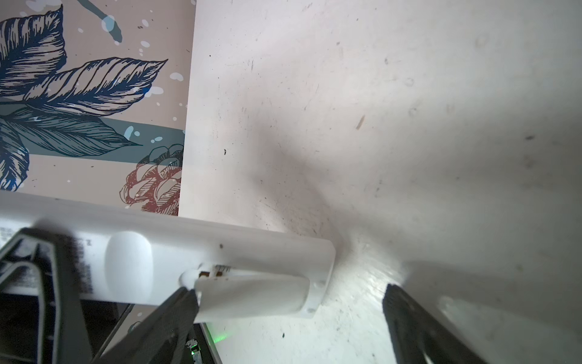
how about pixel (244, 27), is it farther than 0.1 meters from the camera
Yes
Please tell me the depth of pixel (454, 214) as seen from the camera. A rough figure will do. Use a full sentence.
The distance from the camera to pixel (454, 214) is 0.09 meters.
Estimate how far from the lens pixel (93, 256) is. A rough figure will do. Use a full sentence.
In camera coordinates, pixel (93, 256) has a depth of 0.10 meters.
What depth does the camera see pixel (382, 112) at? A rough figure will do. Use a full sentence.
The depth of pixel (382, 112) is 0.11 meters.
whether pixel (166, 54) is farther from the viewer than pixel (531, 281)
Yes
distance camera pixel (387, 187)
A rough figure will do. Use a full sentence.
The camera sees pixel (387, 187) at a depth of 0.11 meters.
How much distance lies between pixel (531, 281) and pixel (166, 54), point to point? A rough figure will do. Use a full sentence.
Pixel (531, 281) and pixel (166, 54) sit about 0.61 meters from each other.
